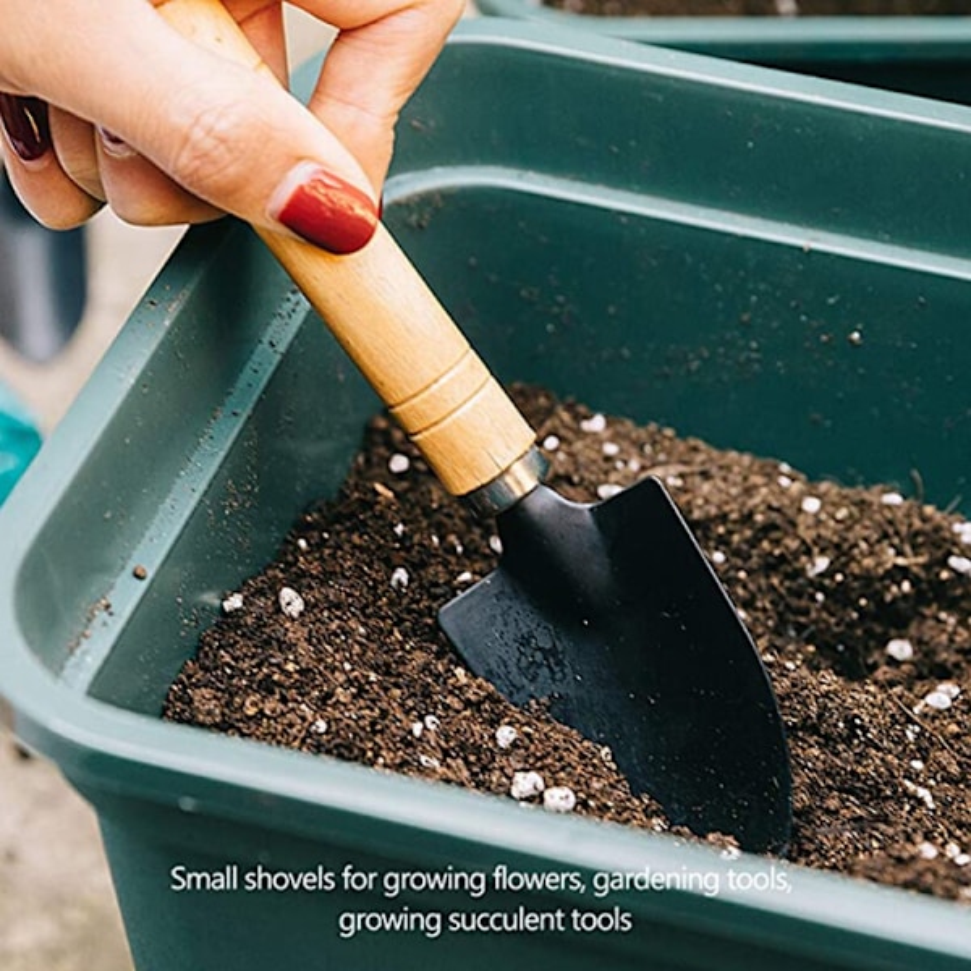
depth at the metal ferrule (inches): 16.3
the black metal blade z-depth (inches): 16.5
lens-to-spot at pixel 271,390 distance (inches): 16.7
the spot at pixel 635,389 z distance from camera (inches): 19.1
